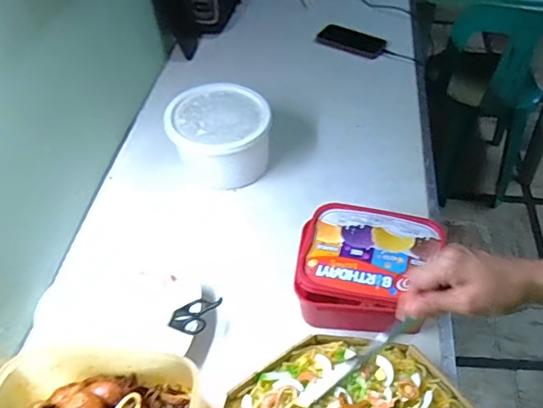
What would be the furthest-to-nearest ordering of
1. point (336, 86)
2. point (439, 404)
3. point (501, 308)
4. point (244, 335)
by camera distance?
point (336, 86), point (244, 335), point (439, 404), point (501, 308)

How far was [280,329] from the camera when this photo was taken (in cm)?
87.3

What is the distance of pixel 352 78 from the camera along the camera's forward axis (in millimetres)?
1106

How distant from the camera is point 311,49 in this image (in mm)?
1214

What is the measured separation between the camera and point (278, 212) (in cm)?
86.6

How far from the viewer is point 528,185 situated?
5.936ft

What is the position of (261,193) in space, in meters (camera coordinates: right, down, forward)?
(-0.009, -0.014, 0.867)

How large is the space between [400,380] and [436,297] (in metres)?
0.20

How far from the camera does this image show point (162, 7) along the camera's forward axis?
1156 millimetres

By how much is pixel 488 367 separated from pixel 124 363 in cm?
112.1

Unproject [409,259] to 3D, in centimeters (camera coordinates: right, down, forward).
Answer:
(19.1, 7.6, 64.2)

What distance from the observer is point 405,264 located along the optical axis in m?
0.63

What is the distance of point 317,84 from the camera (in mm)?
1098

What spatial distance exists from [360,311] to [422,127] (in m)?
0.51

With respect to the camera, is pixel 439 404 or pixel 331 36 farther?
pixel 331 36

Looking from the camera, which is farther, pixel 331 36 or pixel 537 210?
pixel 537 210

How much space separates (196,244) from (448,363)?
47.2 cm

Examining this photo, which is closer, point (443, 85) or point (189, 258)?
point (189, 258)

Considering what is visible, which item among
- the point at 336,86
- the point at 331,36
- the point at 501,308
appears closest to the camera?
the point at 501,308

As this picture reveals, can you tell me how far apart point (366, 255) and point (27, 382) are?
0.43m

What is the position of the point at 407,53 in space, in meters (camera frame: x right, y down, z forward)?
(0.327, -0.349, 1.159)

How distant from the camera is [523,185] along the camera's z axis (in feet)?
5.95

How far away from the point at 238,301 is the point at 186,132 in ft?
0.95
